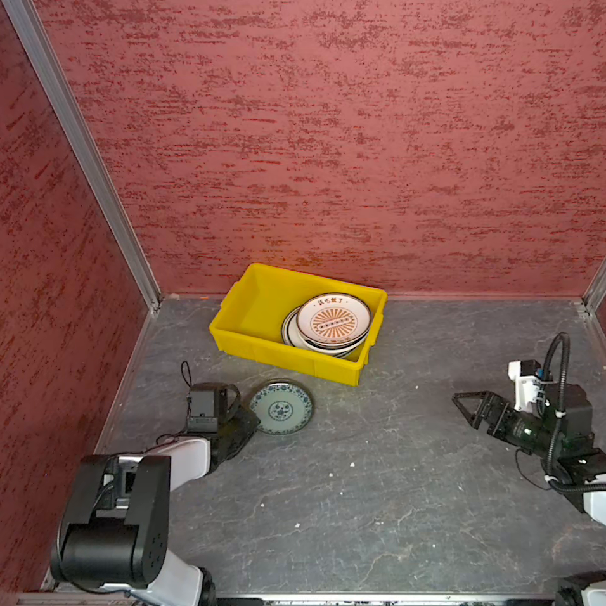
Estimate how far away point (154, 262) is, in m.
1.194
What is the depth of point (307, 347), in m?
1.071
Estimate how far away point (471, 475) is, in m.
0.929
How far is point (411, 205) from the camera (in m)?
1.053
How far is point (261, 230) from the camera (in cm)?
111.2
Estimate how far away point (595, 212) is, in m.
1.085
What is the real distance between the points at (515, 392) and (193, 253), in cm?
85.2
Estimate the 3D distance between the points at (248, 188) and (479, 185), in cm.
51.5
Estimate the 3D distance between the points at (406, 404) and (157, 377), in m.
0.585
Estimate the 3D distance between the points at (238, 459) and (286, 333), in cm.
32.5
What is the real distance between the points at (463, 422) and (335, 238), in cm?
53.3
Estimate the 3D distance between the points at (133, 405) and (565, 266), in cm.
112.7
